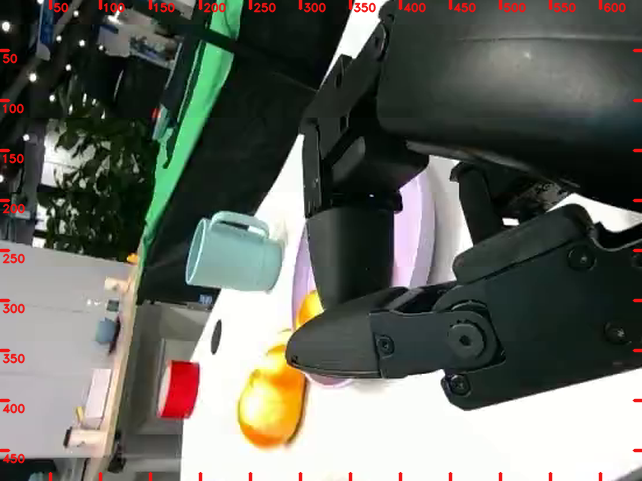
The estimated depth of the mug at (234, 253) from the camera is 52 centimetres.
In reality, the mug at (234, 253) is 12 centimetres wide.
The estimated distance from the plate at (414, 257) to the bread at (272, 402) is 21 centimetres.
